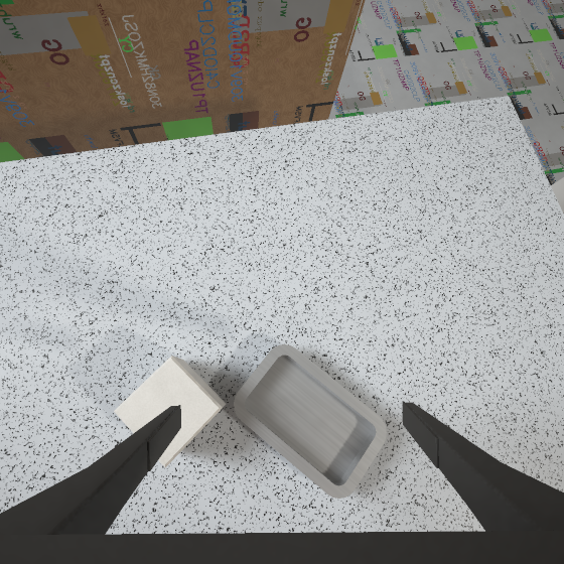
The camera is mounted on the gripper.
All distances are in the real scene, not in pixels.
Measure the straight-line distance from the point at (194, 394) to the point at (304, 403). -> 2.7 inches
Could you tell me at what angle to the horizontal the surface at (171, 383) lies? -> 0 deg
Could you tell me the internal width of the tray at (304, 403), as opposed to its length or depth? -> 1.5 inches
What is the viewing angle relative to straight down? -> 17 deg
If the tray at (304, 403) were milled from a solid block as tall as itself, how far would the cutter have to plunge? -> 0.4 inches
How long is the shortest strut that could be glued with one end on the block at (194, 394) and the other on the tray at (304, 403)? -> 0.2 inches
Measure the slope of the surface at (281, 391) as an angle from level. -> 0 deg
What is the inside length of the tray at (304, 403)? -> 2.8 inches
